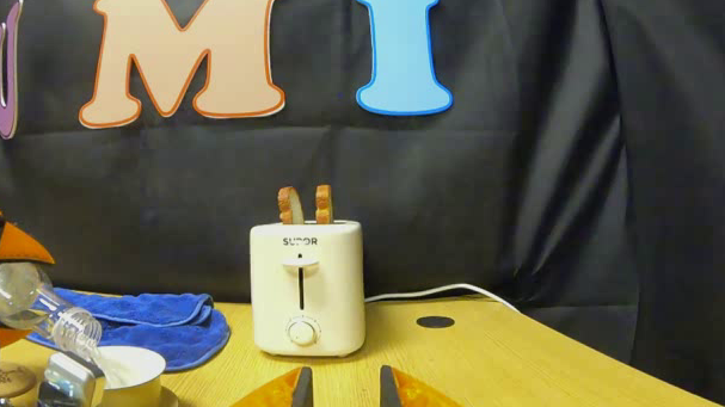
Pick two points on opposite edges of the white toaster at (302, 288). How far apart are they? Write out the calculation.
Real span ~ 12.9 cm
Edges: (251, 290), (363, 287)
Span in the image = sqrt((363 - 251)**2 + (290 - 287)**2) = 112 px
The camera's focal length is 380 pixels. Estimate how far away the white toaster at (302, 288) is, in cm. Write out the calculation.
Distance from the camera = focal length * real span / span in the image = 380 * 12.9 / 112 = 43.8 cm
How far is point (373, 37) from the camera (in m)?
0.635
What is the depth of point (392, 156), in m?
0.644
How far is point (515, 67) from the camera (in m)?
0.636
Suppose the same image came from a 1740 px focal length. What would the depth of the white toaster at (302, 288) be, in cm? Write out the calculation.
Distance from the camera = focal length * real span / span in the image = 1740 * 12.9 / 112 = 200.4 cm
